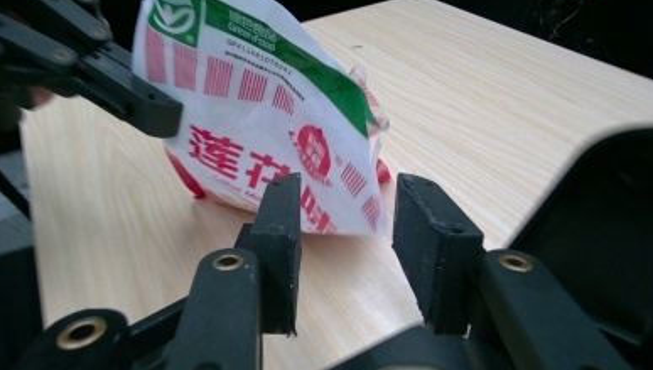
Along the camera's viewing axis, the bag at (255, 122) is 156 mm out.
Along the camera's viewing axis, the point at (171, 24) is 135 mm out.
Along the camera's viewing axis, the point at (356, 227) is 178 mm out.
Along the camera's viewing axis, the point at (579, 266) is 102 mm out.
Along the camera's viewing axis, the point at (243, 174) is 172 mm out.
